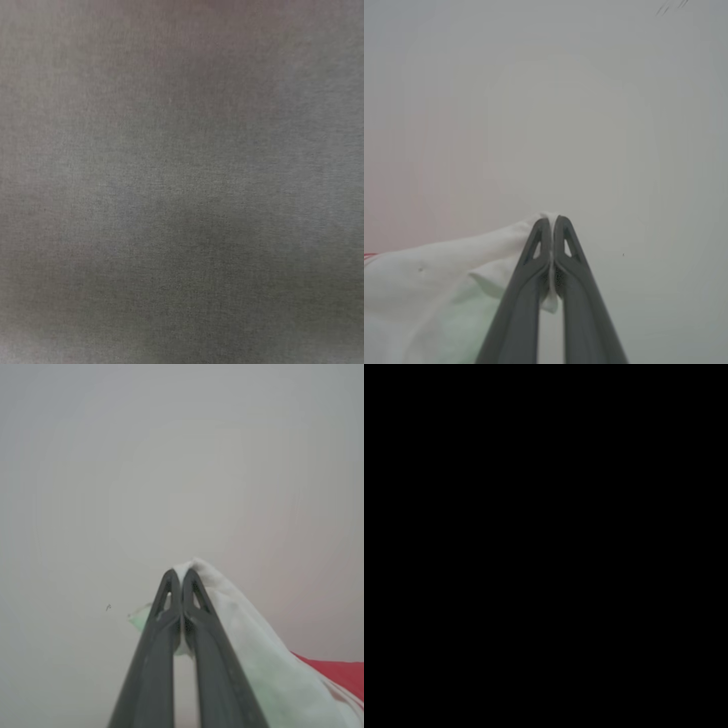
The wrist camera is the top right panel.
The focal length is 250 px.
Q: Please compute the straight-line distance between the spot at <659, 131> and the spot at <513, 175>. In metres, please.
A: roughly 0.17 m
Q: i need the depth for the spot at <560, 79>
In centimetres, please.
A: roughly 29 cm
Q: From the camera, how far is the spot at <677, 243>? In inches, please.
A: roughly 11 in
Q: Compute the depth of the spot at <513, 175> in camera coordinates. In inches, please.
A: roughly 11 in
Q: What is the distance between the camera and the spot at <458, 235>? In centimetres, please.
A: roughly 28 cm
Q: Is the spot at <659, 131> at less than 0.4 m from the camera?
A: yes
